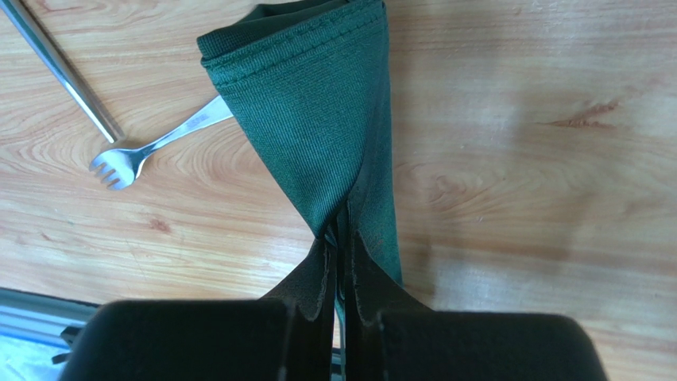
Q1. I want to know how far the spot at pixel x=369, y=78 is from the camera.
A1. That's 11.8 cm.

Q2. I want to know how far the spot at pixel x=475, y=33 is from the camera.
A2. That's 13.4 cm.

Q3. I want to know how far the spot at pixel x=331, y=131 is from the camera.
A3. That's 11.8 cm.

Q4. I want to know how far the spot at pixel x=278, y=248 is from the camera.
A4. That's 23.0 cm.

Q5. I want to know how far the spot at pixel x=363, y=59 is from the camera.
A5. That's 11.4 cm.

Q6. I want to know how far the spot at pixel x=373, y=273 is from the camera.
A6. That's 9.5 cm.

